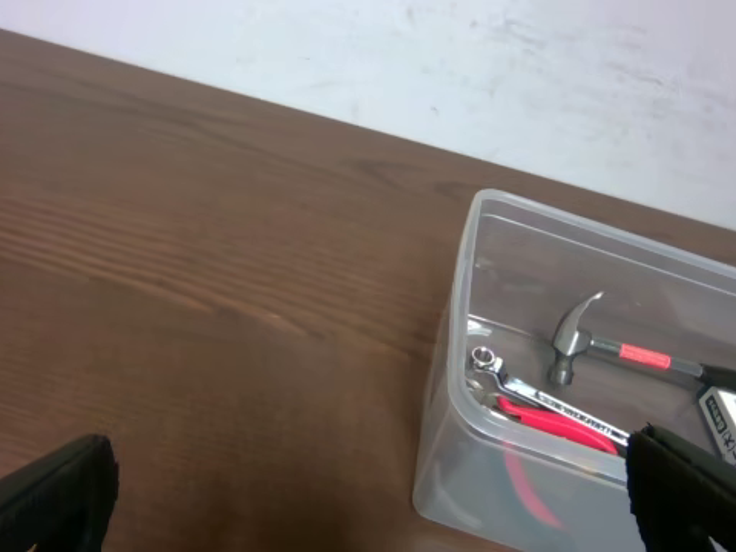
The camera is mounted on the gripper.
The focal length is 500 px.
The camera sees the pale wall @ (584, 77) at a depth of 52.8 centimeters.
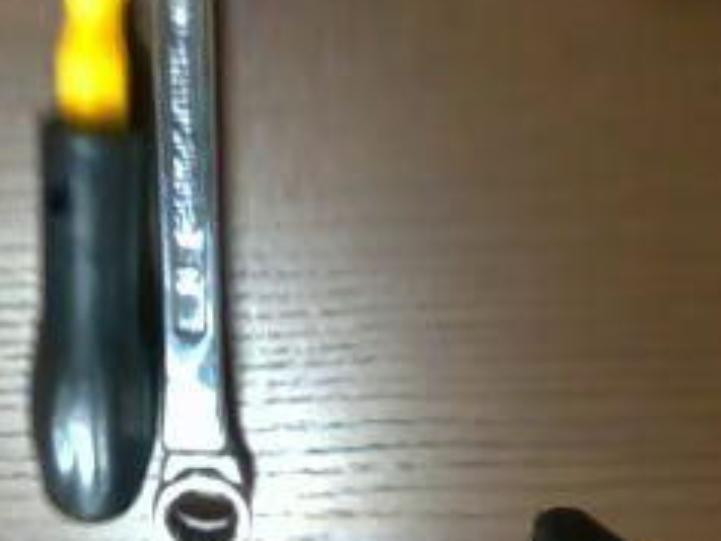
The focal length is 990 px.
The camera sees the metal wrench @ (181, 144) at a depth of 15.9 centimeters.
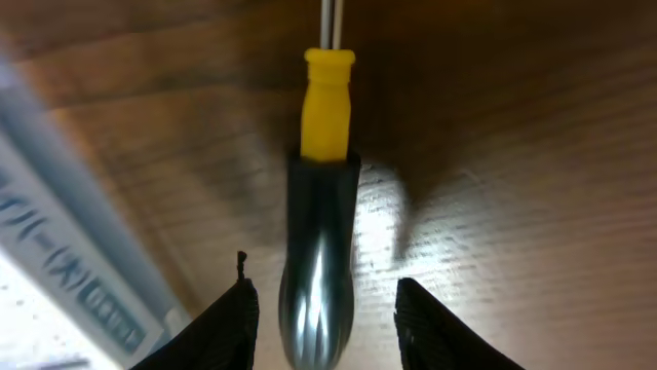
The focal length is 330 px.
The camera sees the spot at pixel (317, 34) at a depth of 7.7 centimeters.
